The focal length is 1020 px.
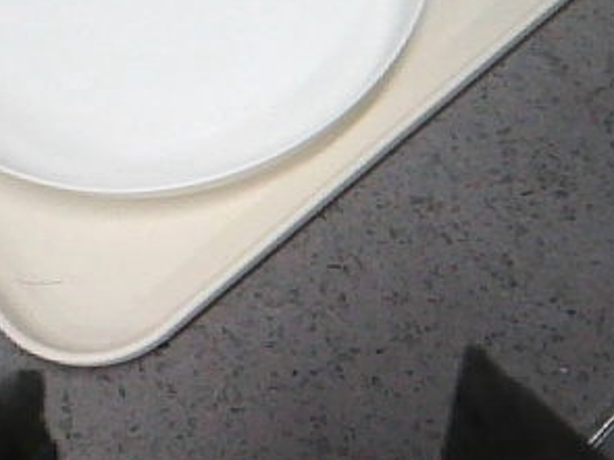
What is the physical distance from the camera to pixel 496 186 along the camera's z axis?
306mm

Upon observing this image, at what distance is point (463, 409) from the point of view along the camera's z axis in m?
0.114

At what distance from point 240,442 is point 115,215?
8.1 centimetres

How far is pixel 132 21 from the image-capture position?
0.338 meters

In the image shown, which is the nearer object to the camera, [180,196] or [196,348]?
[196,348]

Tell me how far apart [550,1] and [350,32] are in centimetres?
6.4

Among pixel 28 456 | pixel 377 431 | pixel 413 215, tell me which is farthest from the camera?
pixel 413 215

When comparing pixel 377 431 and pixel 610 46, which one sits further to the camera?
pixel 610 46

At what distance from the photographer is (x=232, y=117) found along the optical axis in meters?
0.320

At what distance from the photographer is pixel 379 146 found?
307 mm

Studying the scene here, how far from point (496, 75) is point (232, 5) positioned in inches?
3.53

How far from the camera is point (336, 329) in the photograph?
11.44 inches

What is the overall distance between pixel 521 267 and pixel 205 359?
0.308 ft

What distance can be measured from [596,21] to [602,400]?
0.124 metres

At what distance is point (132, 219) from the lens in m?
0.309

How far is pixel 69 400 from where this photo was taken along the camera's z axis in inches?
11.30

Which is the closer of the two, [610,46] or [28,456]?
[28,456]

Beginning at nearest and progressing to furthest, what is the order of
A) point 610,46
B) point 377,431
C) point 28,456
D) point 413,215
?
point 28,456, point 377,431, point 413,215, point 610,46

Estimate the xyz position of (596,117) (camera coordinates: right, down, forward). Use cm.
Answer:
(8.8, -3.4, 31.4)

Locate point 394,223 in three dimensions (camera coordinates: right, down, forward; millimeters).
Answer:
(26, -2, 304)

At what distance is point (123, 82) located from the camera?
12.91 inches

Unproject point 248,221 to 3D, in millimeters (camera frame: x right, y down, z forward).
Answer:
(-18, -3, 305)

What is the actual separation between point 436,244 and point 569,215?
0.129 ft
